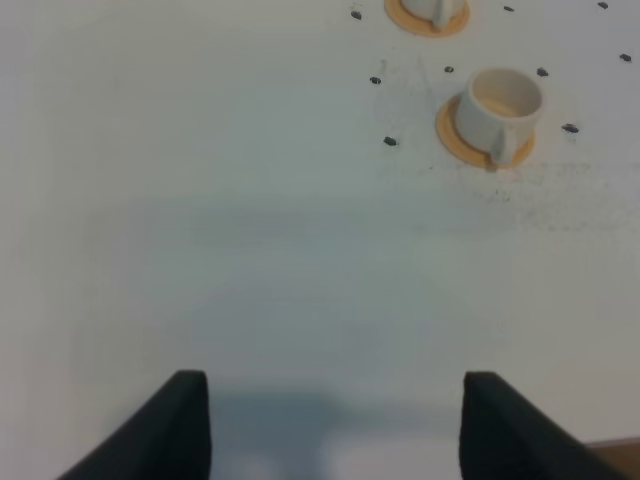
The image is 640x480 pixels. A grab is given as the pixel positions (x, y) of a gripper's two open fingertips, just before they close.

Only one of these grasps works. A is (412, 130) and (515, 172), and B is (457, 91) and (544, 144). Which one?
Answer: B

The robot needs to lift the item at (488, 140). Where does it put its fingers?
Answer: [[443, 103], [545, 141]]

